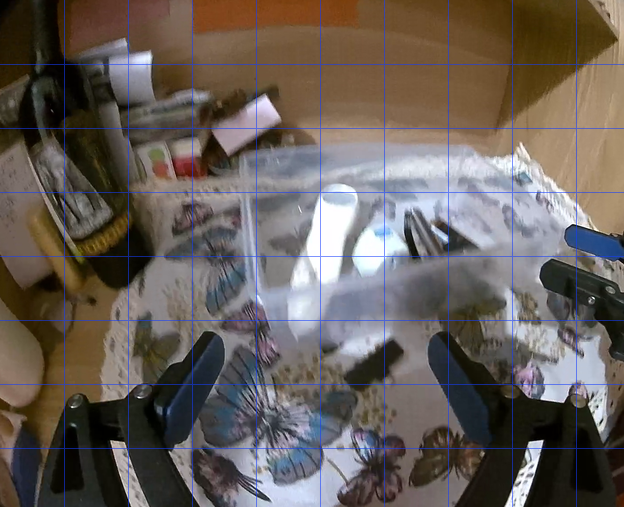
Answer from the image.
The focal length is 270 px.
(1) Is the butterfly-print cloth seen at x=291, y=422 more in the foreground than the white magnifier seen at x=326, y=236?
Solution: yes
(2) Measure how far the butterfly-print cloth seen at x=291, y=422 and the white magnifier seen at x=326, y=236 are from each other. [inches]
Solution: The butterfly-print cloth seen at x=291, y=422 and the white magnifier seen at x=326, y=236 are 5.4 inches apart.
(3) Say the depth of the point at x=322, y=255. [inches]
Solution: From the look of it, the point at x=322, y=255 is 7.9 inches from the camera.
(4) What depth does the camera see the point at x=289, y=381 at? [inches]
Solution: The camera is separated from the point at x=289, y=381 by 6.2 inches.
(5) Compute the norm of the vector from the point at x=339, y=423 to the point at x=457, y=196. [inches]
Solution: Measured point to point, the point at x=339, y=423 and the point at x=457, y=196 are 11.6 inches apart.
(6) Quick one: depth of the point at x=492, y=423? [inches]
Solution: The distance from the camera to the point at x=492, y=423 is 2.1 inches.
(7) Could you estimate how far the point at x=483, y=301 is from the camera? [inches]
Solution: The camera sees the point at x=483, y=301 at a depth of 7.8 inches.
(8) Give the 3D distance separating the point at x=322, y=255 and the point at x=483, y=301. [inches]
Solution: The distance from the point at x=322, y=255 to the point at x=483, y=301 is 5.7 inches.
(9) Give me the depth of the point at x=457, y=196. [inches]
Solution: The z-distance from the camera to the point at x=457, y=196 is 12.0 inches.
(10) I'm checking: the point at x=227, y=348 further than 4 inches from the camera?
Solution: yes
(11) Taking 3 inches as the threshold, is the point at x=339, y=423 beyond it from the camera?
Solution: yes
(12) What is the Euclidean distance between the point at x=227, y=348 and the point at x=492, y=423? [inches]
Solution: As the crow flies, the point at x=227, y=348 to the point at x=492, y=423 is 6.4 inches.
